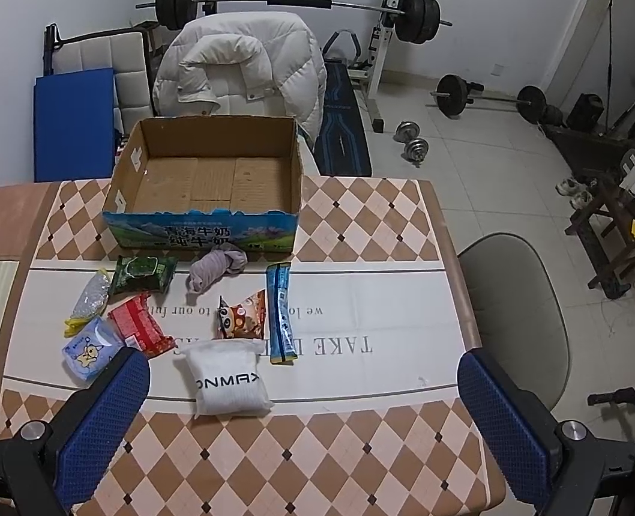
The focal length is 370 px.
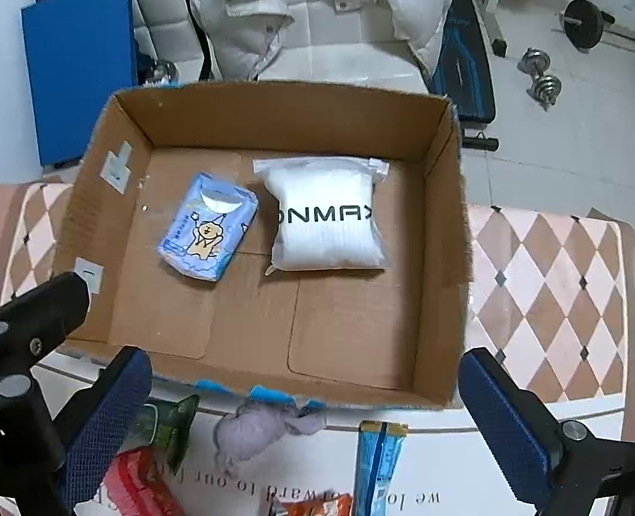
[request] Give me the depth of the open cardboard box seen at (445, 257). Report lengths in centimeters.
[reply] 28 centimetres
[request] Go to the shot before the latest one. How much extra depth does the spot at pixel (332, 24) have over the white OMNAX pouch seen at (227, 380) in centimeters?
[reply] 152 centimetres
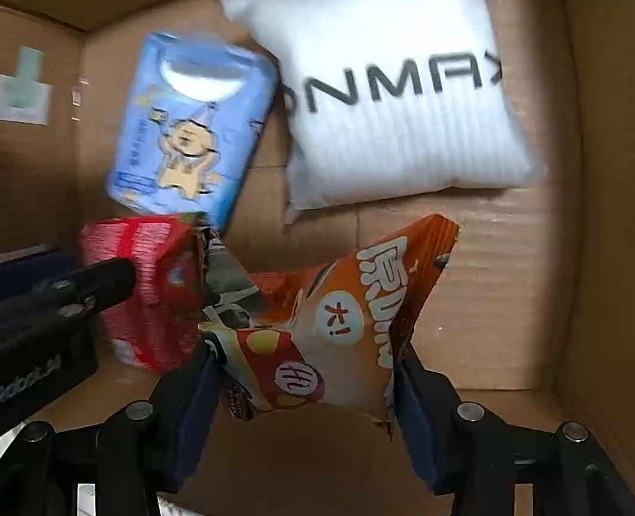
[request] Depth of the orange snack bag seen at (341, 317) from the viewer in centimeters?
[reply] 9 centimetres
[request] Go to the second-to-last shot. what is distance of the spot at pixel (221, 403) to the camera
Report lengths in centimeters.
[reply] 32 centimetres
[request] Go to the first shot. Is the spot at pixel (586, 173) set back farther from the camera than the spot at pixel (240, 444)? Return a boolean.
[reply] true
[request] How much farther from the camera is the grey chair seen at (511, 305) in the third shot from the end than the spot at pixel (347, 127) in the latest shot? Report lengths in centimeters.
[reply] 45 centimetres
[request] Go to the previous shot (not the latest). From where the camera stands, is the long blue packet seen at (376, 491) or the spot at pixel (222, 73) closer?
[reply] the long blue packet seen at (376, 491)
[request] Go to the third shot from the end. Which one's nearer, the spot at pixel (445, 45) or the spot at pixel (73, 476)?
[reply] the spot at pixel (73, 476)
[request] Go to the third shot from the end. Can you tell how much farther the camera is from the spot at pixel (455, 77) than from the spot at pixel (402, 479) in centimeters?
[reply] 165 centimetres
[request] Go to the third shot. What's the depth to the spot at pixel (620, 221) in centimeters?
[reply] 13 centimetres
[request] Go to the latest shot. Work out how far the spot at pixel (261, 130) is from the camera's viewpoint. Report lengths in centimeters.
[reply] 20 centimetres
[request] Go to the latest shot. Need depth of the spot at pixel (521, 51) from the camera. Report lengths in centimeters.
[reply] 16 centimetres
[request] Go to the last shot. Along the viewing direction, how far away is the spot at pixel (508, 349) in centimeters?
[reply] 20 centimetres
